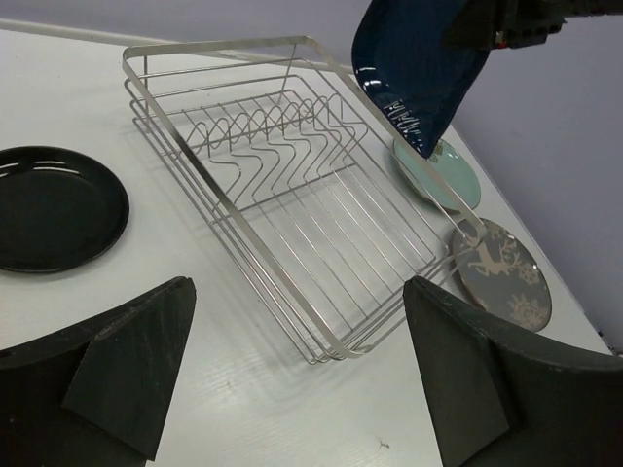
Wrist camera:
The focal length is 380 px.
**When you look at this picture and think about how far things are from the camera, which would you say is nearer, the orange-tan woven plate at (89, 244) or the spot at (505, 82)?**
not visible

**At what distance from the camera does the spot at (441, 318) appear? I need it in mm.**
108

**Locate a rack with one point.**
(297, 297)

